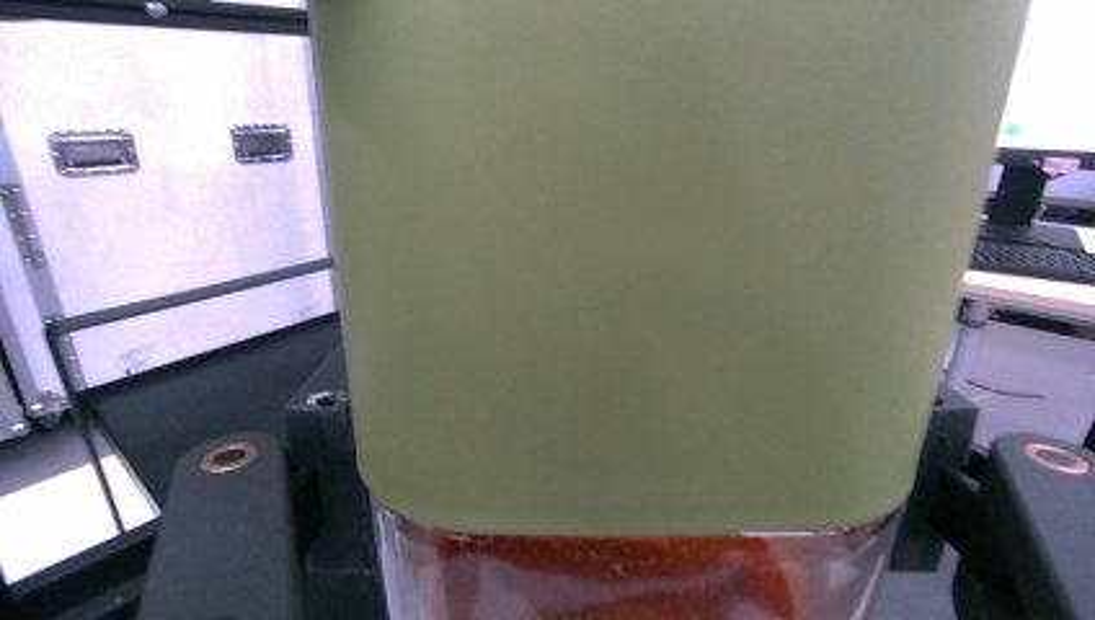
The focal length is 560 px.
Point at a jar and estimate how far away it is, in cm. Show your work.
Position in the image: (646, 259)
Edge pixels: (342, 310), (951, 310)
Apparent span = 951 - 342 = 609 px
True span: about 6.1 cm
Distance from the camera = focal length * true span / apparent span = 560 * 6.1 / 609 = 5.6 cm
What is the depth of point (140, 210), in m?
1.412
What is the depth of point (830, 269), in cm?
5.1
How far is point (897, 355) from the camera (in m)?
0.055
